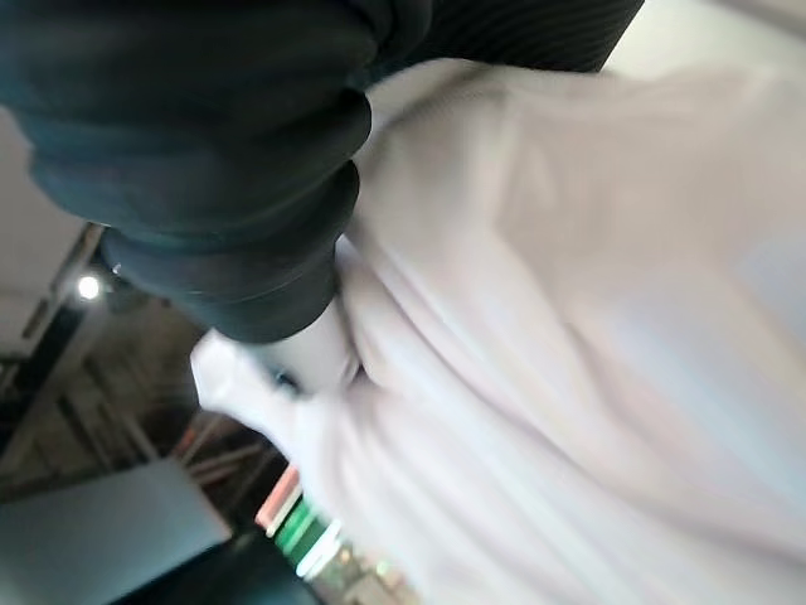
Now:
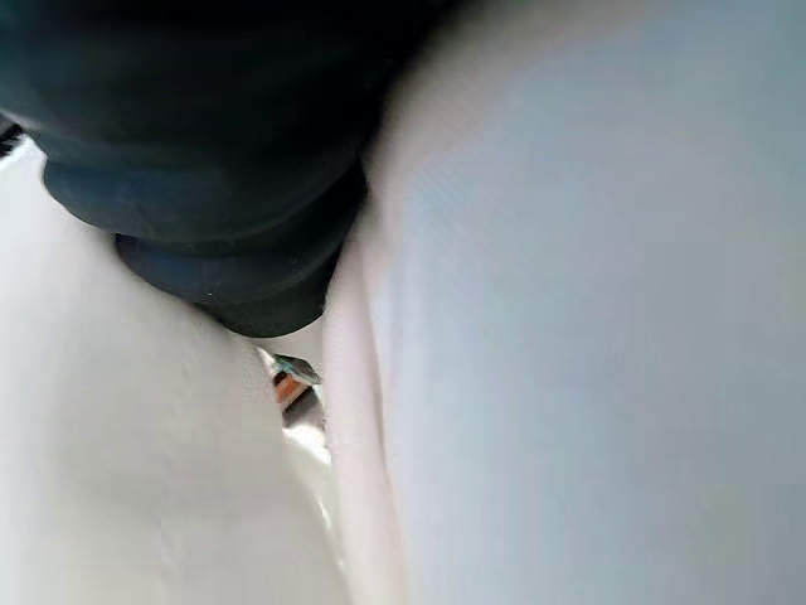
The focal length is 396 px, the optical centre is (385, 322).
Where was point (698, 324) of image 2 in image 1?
out of view
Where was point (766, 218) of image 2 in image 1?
out of view
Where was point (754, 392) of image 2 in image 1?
out of view
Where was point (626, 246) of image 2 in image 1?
out of view
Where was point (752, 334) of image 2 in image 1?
out of view
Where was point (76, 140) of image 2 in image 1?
on the gripper
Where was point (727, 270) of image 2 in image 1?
out of view
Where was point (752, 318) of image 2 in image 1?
out of view
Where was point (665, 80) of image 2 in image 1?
out of view
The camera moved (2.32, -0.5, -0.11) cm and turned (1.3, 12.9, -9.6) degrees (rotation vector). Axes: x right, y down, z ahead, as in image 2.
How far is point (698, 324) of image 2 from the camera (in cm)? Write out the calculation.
Same point in image 1: out of view, so can't triangulate
Depth by eye ≈ 6.8 cm
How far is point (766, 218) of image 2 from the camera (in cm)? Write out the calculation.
Same point in image 1: out of view, so can't triangulate
Depth by eye ≈ 6.5 cm
